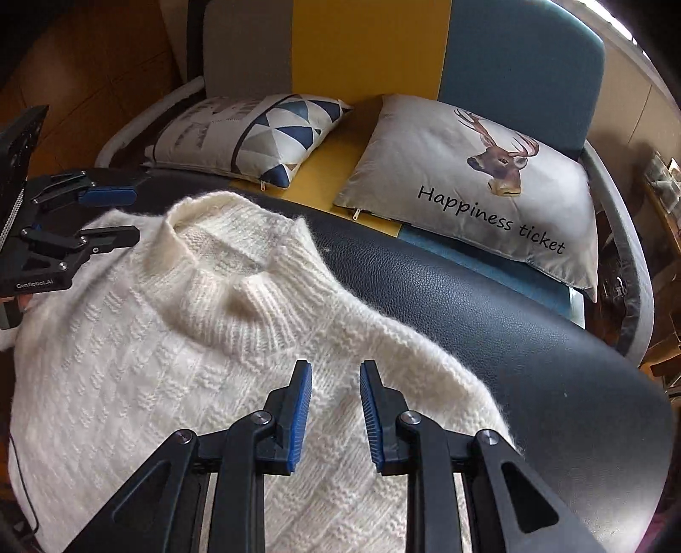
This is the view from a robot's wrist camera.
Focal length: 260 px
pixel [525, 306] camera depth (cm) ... 16.1
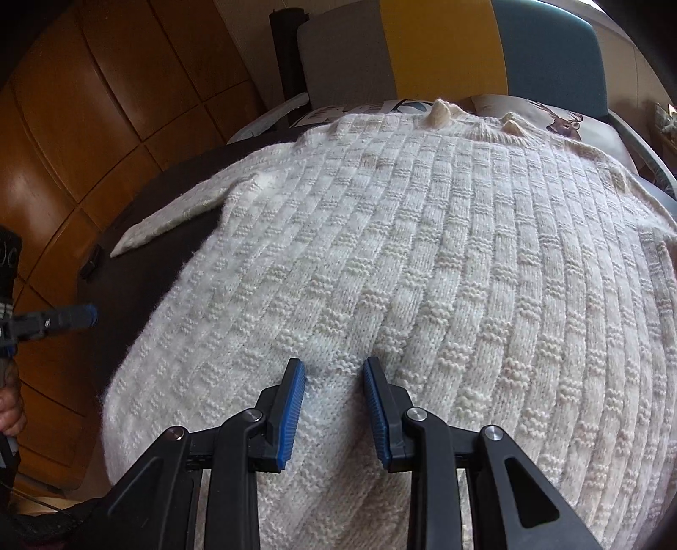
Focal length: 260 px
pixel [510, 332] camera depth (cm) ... 10.3
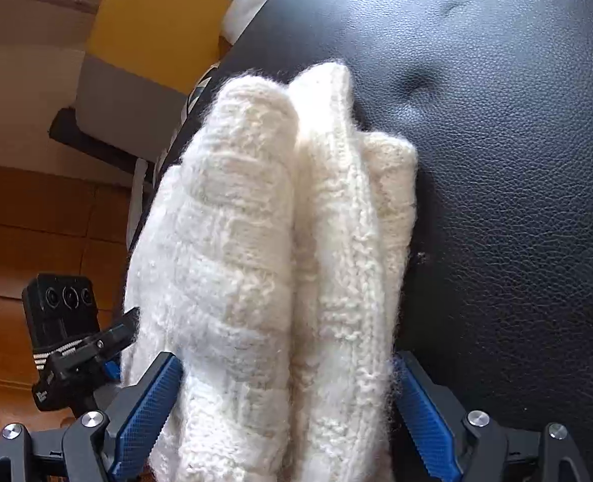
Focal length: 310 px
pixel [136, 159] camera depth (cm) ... 127.2
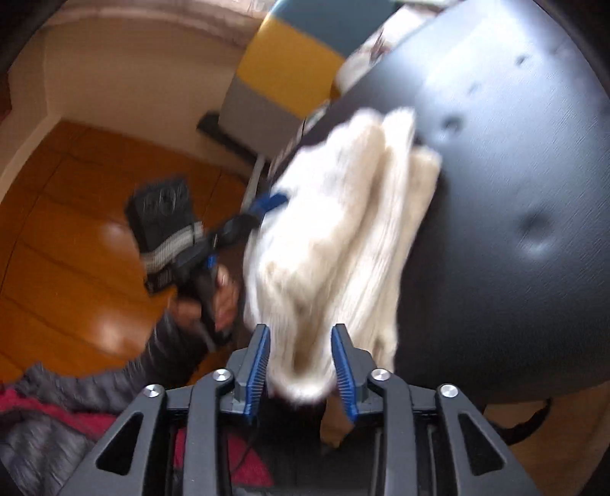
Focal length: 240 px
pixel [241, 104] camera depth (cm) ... 104.3
